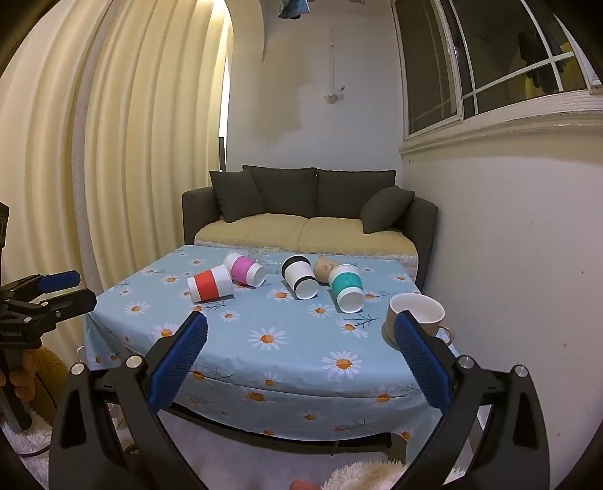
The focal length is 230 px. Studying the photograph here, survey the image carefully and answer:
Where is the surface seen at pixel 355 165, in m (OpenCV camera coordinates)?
(0.425, -0.635, 1.618)

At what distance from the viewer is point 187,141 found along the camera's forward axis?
1.351 meters

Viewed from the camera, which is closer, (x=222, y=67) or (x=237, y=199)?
(x=237, y=199)

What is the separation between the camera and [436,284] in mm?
964

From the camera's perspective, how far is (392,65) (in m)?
1.283

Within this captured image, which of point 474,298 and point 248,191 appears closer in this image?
point 474,298

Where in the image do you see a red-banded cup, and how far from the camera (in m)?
[209, 283], 0.457 m

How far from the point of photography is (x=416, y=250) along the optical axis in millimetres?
1032

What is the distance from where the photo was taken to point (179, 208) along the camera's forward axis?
4.557 feet

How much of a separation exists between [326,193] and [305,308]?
3.935ft

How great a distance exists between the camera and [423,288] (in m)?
1.107

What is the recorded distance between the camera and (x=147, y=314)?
395 mm

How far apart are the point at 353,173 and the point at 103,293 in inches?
59.77

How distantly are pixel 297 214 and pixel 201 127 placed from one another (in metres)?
1.013

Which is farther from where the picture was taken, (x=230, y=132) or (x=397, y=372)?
(x=230, y=132)

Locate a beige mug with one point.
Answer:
(415,313)

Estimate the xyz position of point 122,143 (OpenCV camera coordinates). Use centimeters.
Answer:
(-85.2, -51.7, 78.3)

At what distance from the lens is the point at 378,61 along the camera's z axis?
1.293m

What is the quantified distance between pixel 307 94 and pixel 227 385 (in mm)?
1863
